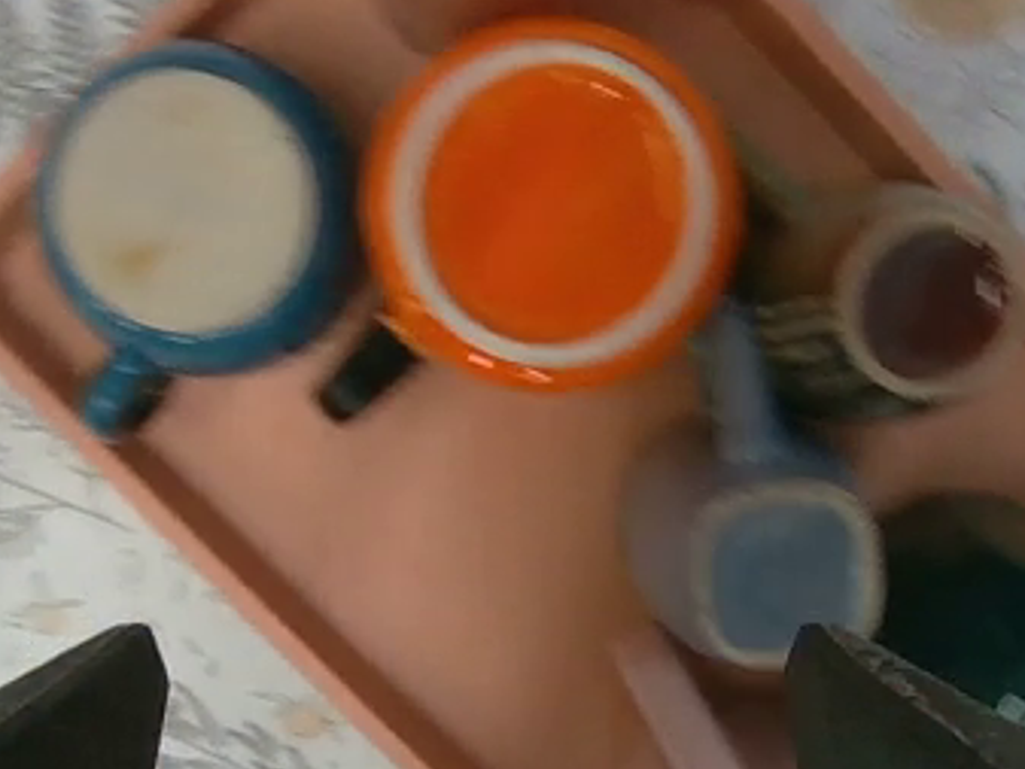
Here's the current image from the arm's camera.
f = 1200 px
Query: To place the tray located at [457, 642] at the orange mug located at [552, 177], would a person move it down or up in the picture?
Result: Up
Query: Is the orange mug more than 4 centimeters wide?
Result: Yes
